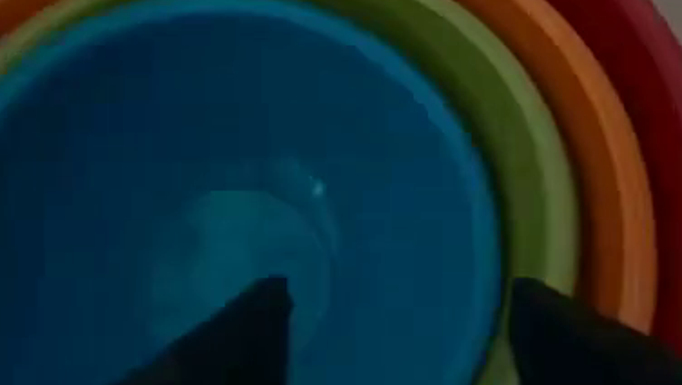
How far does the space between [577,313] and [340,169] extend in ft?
0.372

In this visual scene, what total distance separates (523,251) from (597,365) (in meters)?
0.068

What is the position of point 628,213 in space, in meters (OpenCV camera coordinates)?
(0.064, 0.005, 0.128)

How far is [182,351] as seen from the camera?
0.242ft

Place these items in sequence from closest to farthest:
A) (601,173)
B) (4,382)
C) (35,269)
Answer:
(601,173), (4,382), (35,269)

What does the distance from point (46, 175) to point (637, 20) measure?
0.176 m

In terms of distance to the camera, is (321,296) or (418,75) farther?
(321,296)

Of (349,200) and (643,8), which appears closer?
(643,8)

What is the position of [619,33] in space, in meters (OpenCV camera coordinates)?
(0.072, -0.041, 0.149)

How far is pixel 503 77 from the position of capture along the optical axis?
0.510 feet

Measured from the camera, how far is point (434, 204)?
0.519 ft

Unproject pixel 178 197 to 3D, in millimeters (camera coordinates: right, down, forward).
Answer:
(-57, 2, 210)

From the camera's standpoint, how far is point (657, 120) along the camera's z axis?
0.137 m

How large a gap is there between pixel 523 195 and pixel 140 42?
119mm

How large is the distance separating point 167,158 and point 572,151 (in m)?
0.132

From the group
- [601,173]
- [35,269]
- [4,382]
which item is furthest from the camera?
[35,269]

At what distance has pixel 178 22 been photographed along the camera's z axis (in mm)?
176

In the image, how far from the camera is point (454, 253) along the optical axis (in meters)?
0.147

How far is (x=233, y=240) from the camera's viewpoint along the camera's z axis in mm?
206

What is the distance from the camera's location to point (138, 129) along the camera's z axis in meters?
0.197

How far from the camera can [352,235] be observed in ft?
0.625

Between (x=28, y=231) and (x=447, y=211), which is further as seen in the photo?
(x=28, y=231)

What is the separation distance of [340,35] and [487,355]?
0.095 metres
